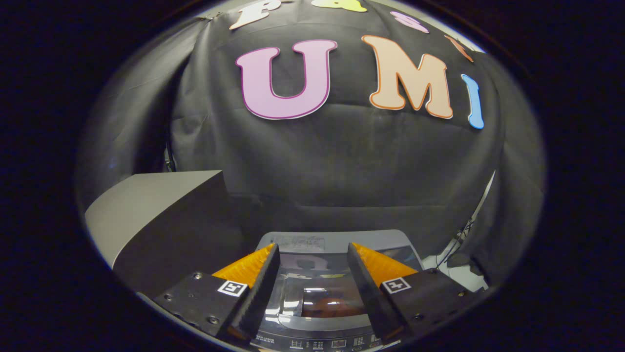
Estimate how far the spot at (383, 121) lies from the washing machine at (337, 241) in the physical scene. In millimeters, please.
377

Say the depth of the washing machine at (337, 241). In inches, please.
13.6

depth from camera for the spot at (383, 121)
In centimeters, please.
39.0

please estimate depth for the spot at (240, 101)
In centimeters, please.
39.1

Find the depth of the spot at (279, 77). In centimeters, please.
34.6

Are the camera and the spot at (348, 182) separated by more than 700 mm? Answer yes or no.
No.

